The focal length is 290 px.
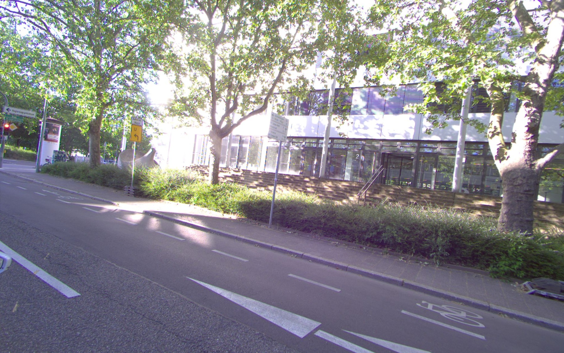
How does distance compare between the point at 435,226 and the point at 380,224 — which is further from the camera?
the point at 380,224

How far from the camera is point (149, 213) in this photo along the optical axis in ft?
32.7

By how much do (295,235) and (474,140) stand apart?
14.9 meters

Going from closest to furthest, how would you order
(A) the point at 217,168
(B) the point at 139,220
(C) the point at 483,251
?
1. (C) the point at 483,251
2. (B) the point at 139,220
3. (A) the point at 217,168

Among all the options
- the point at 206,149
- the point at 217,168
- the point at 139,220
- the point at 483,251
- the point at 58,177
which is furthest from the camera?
the point at 206,149

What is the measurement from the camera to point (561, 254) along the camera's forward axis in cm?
612

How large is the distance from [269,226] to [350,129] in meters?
14.5

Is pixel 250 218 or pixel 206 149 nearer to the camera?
pixel 250 218

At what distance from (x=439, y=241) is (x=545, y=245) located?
2128 millimetres

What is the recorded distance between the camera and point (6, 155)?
37265 mm

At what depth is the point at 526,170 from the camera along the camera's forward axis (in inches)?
267

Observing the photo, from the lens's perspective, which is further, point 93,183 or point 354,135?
point 354,135

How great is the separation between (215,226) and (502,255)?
7393mm

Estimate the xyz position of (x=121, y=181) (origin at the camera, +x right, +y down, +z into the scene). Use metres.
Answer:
(-7.95, -0.15, 14.25)

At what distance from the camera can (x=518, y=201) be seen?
6830 mm

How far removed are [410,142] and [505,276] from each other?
19362 millimetres

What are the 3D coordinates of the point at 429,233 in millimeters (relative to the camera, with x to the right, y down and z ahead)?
(3775, 1210, 7470)

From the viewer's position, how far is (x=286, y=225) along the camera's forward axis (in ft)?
31.3

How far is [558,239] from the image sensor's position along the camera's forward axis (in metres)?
6.85

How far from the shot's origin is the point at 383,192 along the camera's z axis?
15.4 meters

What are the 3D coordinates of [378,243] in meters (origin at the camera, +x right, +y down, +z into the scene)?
(2.64, 1.57, 8.01)

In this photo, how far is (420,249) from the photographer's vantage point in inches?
291

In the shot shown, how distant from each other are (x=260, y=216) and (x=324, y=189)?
7.67 m
